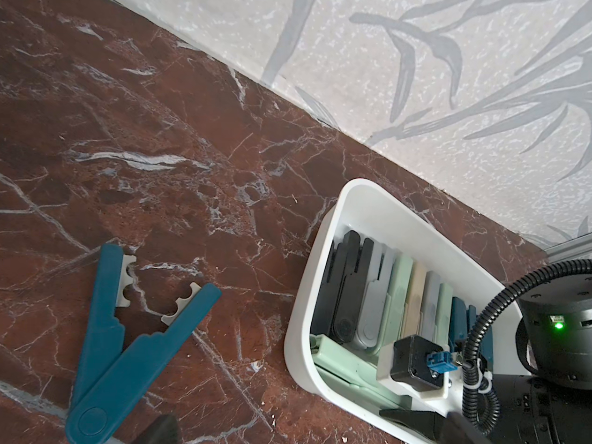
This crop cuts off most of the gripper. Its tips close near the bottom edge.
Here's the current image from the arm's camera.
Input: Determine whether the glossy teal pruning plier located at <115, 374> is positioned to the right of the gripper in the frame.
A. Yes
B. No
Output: B. No
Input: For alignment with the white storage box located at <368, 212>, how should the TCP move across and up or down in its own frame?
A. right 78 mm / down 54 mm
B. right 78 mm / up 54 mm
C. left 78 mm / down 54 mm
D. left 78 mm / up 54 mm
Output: A. right 78 mm / down 54 mm
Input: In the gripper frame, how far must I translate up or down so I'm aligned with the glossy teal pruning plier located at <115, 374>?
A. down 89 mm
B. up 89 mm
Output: A. down 89 mm
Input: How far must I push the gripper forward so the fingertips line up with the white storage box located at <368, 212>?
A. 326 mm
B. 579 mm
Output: A. 326 mm
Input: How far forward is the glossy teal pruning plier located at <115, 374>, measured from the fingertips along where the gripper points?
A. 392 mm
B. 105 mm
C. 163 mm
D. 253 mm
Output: B. 105 mm
